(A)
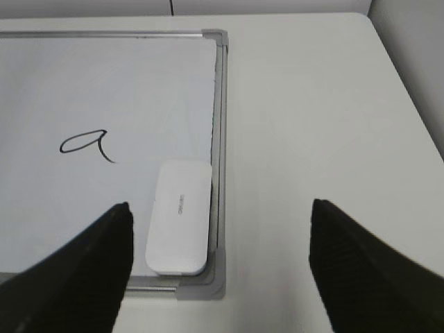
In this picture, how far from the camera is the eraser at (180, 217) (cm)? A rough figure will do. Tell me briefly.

I'd say 35 cm.

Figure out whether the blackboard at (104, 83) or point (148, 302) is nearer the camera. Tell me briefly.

Should be point (148, 302).

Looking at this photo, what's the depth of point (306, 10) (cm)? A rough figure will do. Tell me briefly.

67 cm, roughly.

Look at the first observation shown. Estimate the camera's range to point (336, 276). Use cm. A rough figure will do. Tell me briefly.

The depth is 10 cm.

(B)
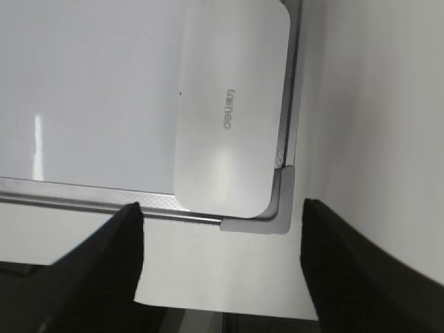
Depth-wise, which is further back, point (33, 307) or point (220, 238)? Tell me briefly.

Point (220, 238), I'd say.

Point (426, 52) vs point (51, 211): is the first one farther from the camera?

no

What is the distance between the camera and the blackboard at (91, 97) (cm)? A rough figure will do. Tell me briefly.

Depth: 24 cm.

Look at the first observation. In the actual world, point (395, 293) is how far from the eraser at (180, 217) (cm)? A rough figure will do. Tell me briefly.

About 29 cm.

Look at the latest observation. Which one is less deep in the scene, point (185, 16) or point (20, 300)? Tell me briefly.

That would be point (20, 300).

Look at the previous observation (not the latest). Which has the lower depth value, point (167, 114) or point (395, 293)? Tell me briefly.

Point (395, 293) is closer to the camera.

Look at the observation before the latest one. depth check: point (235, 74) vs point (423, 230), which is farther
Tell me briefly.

Point (235, 74) is the more distant one.

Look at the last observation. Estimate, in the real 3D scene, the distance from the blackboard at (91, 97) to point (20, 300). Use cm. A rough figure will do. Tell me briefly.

About 20 cm, straight-line.

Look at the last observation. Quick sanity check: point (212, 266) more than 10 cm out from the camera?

yes

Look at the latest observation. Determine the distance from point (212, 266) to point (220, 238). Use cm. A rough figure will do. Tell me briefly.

Around 2 cm, point to point.

